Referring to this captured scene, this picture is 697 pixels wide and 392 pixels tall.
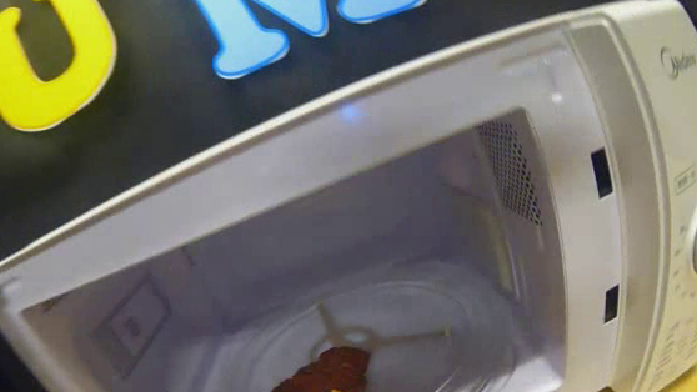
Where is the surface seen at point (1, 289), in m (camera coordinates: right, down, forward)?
(-0.159, 0.047, 0.135)

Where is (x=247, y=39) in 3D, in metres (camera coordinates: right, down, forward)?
(-0.123, -0.254, 0.523)

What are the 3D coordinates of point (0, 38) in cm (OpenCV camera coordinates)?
(-55.8, -35.1, 46.9)

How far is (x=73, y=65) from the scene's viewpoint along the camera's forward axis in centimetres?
49.7

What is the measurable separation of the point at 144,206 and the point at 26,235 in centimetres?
58.3

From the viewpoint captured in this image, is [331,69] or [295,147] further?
[331,69]

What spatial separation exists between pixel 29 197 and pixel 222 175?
0.59 m

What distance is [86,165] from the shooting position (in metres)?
0.52

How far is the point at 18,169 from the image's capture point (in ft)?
1.64

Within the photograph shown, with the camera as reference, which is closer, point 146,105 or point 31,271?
point 31,271

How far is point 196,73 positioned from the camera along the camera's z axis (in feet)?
1.72

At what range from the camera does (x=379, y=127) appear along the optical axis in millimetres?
140

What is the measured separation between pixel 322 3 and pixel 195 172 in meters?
0.50

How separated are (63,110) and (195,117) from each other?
8.64 inches

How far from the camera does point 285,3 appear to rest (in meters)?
0.52

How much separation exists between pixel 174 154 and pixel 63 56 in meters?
0.27

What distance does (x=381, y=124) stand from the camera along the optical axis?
0.456 ft

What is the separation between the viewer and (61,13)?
0.48 meters

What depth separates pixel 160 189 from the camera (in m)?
0.14

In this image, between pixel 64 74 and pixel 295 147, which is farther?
pixel 64 74

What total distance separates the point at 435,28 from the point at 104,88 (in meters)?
0.49
